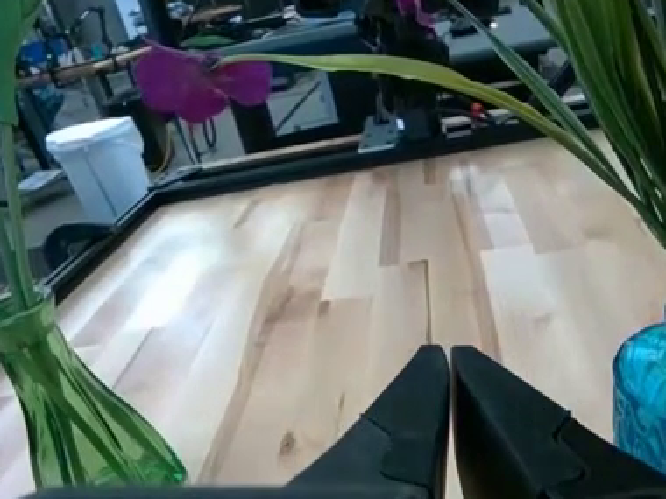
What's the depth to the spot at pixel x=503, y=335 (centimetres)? Roughly 35.2 centimetres from the viewpoint.
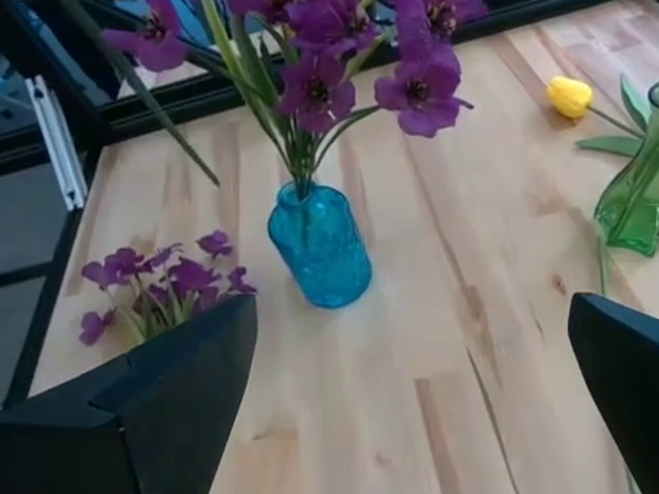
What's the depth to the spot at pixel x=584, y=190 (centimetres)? Roughly 39.1 centimetres from the viewpoint.
